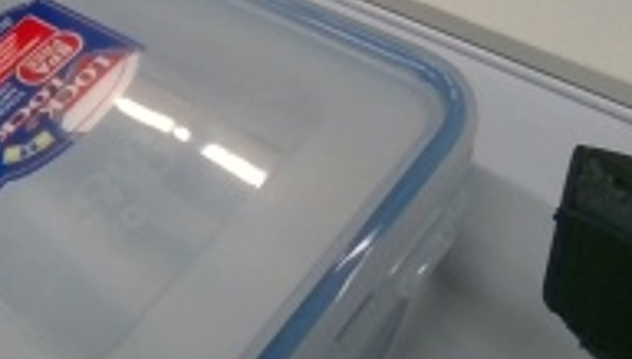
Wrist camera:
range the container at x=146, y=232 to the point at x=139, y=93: 4 cm
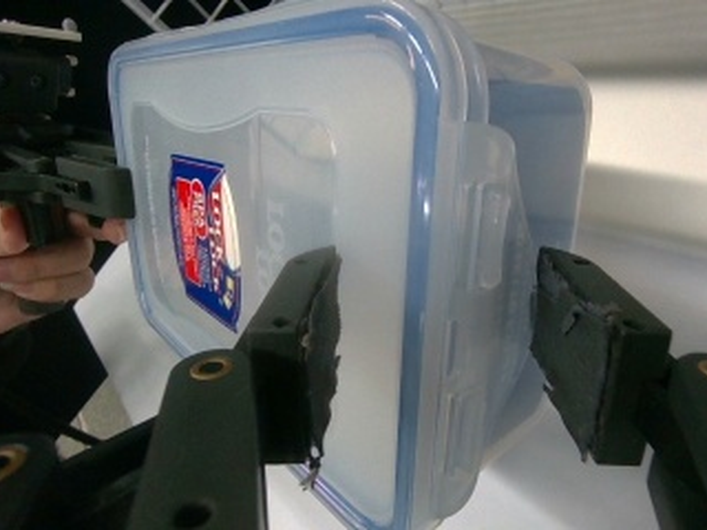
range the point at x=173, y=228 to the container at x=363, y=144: 14 cm
